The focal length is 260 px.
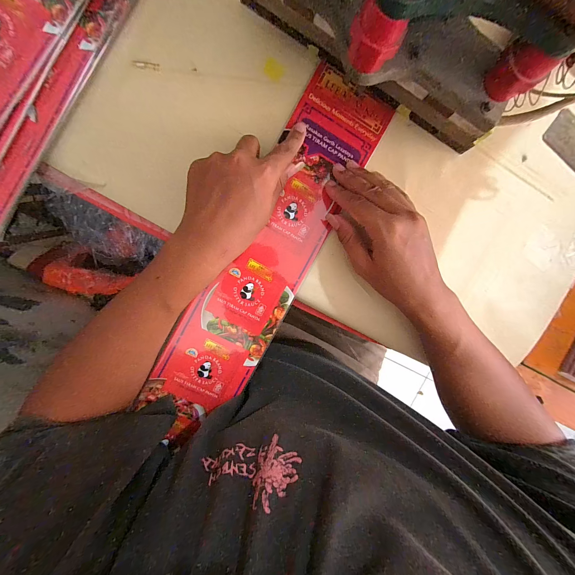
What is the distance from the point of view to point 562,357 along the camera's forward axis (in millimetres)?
365

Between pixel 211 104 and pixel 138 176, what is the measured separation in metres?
0.117

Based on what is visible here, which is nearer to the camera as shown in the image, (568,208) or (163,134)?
(163,134)

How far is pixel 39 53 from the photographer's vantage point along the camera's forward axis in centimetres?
25.4

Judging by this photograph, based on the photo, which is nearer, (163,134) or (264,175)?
(264,175)

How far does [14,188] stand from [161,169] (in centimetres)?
14.6

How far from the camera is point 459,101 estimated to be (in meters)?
0.230

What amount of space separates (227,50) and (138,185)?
0.180 metres

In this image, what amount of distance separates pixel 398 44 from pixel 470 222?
0.736ft

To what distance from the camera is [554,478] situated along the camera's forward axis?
0.768 ft

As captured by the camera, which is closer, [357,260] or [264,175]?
[264,175]

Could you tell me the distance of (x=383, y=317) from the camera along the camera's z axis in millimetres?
338

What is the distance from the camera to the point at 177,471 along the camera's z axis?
0.945 feet

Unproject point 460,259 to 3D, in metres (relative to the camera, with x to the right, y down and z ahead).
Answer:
(0.222, -0.037, 0.330)

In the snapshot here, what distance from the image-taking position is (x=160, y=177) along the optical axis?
0.980ft

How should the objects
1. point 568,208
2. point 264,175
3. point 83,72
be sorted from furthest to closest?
1. point 568,208
2. point 83,72
3. point 264,175

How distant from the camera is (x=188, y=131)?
0.962ft

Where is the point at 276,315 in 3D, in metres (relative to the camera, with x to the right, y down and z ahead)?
(-0.013, 0.034, 0.313)

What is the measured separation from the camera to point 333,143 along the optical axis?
0.305 metres

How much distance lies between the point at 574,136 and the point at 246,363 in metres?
0.504

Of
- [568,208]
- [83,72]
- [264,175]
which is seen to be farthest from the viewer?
[568,208]

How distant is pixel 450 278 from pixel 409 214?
0.133 metres

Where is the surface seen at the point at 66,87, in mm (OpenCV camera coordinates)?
(-230, -207, 267)
